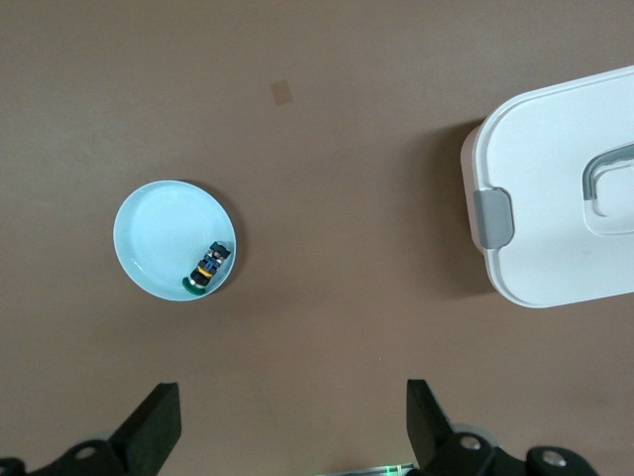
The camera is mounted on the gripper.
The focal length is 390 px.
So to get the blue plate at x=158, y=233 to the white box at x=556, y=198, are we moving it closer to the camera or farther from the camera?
closer

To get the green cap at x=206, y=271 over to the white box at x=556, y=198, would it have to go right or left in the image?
right

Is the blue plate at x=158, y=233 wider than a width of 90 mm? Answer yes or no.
Yes

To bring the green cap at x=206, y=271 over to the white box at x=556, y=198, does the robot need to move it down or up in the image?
up

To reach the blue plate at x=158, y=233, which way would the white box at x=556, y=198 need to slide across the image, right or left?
left

